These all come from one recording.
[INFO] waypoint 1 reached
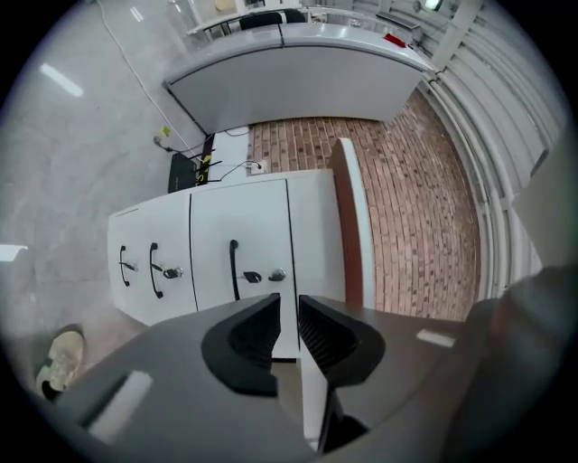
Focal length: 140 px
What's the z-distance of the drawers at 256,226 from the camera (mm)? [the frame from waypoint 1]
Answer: 213 millimeters.
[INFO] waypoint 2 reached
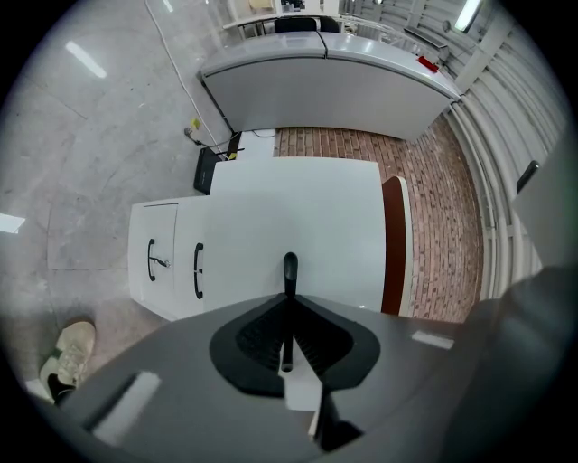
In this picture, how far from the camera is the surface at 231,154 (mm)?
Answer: 901 millimeters.
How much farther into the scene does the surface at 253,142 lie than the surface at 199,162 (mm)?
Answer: 293 millimeters.
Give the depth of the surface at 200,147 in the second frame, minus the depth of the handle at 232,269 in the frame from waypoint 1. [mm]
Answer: 444 millimeters.
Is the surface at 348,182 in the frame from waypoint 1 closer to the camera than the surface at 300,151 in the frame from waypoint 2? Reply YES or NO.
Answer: YES.
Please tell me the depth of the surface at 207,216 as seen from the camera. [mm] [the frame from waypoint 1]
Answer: 220 millimeters.
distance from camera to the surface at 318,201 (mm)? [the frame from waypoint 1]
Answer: 210 millimeters.
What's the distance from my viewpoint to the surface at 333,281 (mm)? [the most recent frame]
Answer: 115 millimeters.
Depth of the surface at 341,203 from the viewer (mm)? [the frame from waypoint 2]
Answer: 118 millimeters.
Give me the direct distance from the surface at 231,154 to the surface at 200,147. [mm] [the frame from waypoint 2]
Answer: 285 millimeters.
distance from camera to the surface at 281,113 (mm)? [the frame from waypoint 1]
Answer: 790 millimeters.
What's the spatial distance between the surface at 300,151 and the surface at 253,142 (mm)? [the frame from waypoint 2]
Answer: 378 millimeters.
